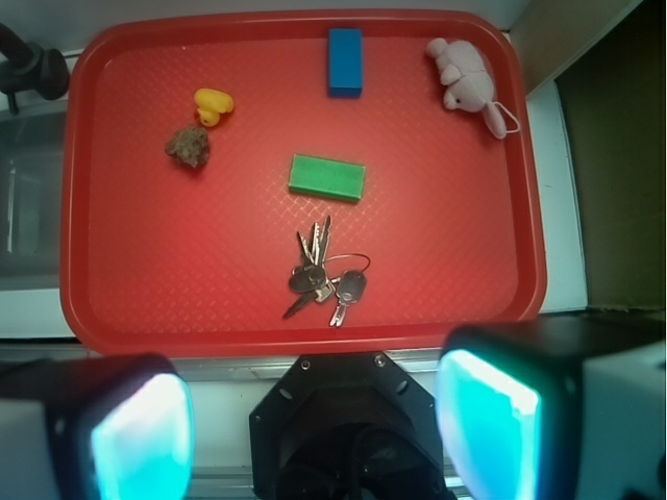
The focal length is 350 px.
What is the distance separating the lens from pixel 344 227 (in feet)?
0.969

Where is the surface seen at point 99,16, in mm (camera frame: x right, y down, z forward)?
(-198, -218, 286)

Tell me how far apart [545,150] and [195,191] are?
1.061ft

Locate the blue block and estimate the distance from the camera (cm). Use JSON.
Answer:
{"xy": [344, 61], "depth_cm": 29.8}

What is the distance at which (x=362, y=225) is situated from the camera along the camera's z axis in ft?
0.971

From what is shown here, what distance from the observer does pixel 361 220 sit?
29.6 centimetres

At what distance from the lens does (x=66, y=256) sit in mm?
275

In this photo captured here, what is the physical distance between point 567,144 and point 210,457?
0.429 m

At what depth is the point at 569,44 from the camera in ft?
0.810

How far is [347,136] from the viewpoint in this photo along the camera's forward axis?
304 millimetres

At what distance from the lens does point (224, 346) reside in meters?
0.272

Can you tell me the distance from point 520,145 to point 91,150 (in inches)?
15.04

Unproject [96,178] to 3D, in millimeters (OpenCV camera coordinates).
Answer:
(-195, -68, 295)

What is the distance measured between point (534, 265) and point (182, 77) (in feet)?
1.158

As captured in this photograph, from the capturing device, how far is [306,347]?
273 mm

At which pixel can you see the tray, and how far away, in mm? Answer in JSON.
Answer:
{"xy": [105, 314], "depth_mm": 283}
